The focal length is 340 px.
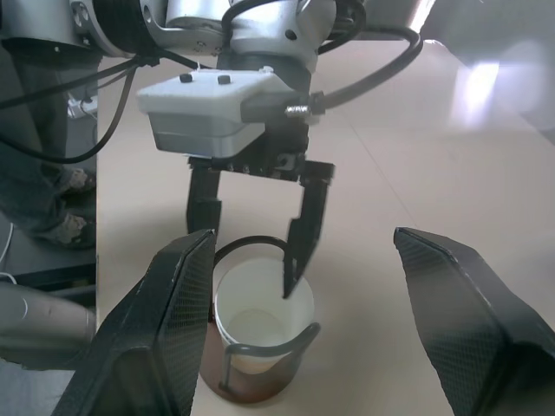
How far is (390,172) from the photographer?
511mm

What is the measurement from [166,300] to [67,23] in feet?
0.758

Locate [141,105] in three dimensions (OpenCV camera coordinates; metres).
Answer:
(-0.051, -0.040, 0.131)

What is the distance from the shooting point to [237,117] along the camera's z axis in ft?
0.418

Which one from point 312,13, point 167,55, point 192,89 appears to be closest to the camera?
point 192,89

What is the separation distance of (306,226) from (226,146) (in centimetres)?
7.8

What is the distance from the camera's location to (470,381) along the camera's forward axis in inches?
2.63

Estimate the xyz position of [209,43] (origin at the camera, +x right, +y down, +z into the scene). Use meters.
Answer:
(-0.040, -0.103, 0.212)

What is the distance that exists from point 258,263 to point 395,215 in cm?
26.4

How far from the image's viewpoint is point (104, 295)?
34.0 cm

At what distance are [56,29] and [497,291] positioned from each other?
266 millimetres

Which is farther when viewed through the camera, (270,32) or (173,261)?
(270,32)

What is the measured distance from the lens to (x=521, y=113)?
698mm

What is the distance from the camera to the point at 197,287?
0.082 metres

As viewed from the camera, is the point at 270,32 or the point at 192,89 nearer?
the point at 192,89

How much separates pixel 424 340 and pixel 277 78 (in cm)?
11.1

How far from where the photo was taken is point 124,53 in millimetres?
241

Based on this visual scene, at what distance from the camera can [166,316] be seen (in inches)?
2.49

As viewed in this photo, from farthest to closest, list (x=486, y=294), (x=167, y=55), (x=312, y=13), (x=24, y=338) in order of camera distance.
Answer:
(x=24, y=338), (x=167, y=55), (x=312, y=13), (x=486, y=294)

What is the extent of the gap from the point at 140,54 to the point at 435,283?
24.6 centimetres

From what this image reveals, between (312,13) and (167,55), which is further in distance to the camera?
(167,55)

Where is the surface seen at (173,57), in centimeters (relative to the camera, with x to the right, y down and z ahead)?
(-7.4, -11.1, 25.0)

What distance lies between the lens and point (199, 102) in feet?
0.402
